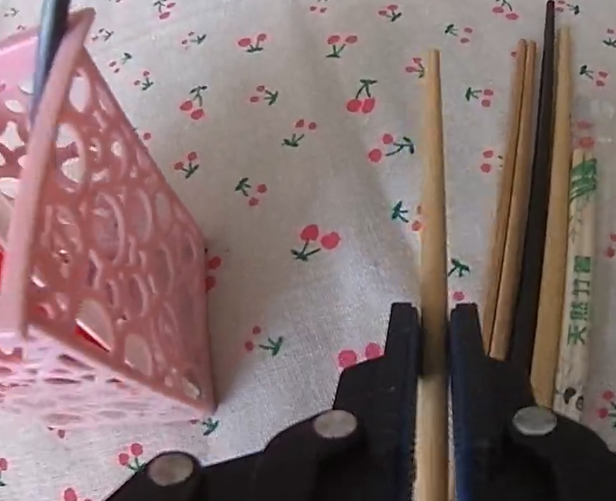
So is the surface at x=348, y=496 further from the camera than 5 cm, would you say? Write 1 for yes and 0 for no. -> 1
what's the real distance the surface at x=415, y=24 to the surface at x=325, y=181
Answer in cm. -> Approx. 9.1 cm.
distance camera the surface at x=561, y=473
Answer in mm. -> Approx. 64 mm.
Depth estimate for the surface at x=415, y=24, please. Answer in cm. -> Approx. 22.1 cm.
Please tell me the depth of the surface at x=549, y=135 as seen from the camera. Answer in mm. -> Approx. 180 mm.
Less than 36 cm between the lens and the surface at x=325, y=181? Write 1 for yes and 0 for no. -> 1
